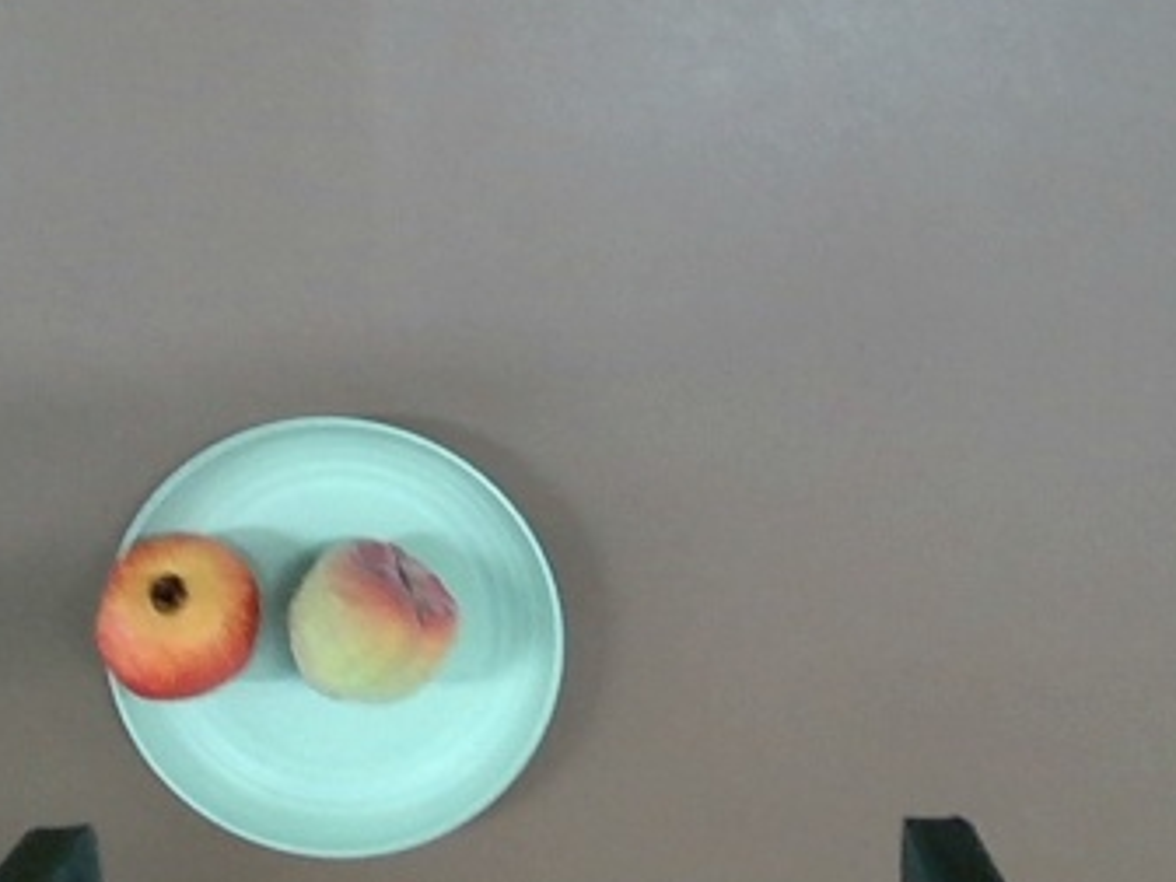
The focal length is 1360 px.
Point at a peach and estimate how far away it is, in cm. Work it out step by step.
Location: (369, 610)
Opposite edges: (331, 694), (411, 554)
Apparent span = √((411 - 331)² + (694 - 554)²) = 161 px
Real span ≈ 7.4 cm
Distance = focal length · real span / apparent span = 1360 · 7.4 / 161 = 62.5 cm
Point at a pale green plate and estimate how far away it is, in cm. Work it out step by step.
Location: (299, 768)
Opposite edges: (320, 856), (361, 420)
Apparent span = √((361 - 320)² + (856 - 420)²) = 438 px
Real span ≈ 22.2 cm
Distance = focal length · real span / apparent span = 1360 · 22.2 / 438 = 68.9 cm
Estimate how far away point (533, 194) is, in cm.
65.8
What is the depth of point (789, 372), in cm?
67.2
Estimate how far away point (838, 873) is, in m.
0.709
